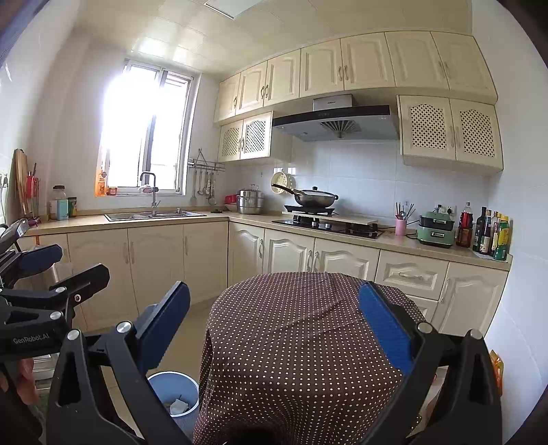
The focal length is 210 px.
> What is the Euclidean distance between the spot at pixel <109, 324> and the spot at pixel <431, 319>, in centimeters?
198.8 cm.
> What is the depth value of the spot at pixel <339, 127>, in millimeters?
1379 mm.
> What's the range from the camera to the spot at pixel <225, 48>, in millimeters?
1407 mm.
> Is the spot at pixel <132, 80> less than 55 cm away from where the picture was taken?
No.
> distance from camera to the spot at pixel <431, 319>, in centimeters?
81.9 cm.
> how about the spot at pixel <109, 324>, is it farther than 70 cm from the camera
Yes.
